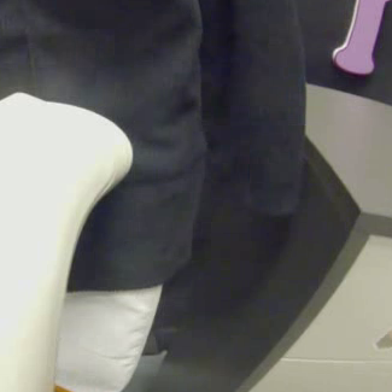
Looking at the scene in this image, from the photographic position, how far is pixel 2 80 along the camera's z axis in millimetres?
179

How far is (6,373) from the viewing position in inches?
3.66

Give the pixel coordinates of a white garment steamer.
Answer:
(11, 280)

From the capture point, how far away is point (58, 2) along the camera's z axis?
0.168 m

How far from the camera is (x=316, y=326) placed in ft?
1.035

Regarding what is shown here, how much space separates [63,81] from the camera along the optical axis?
18.5cm

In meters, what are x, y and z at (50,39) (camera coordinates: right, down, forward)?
(-0.065, -0.094, 0.175)

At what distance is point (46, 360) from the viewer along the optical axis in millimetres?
104

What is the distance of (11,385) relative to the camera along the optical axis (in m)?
0.092

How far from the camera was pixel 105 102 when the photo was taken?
19.3 cm
